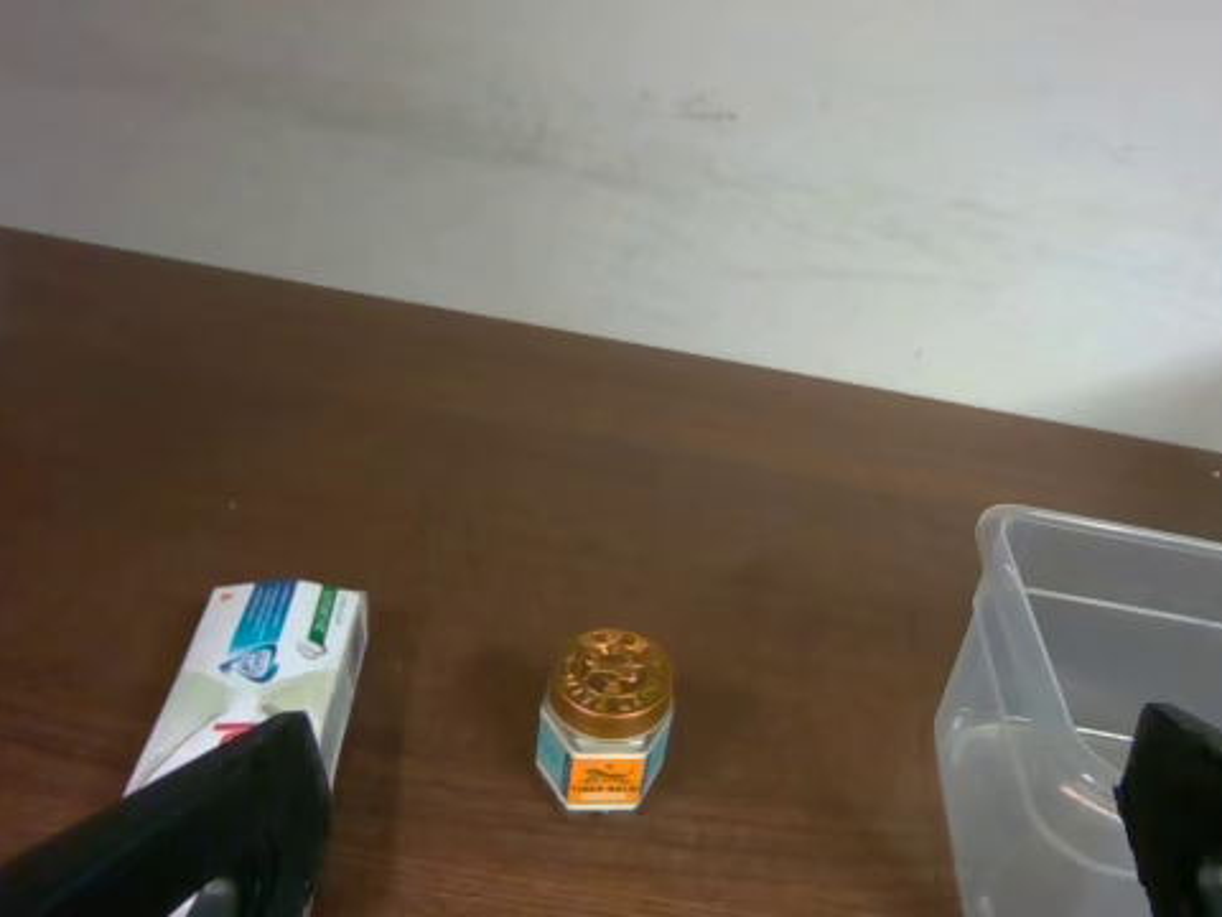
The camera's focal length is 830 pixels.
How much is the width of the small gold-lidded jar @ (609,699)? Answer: 4.1 centimeters
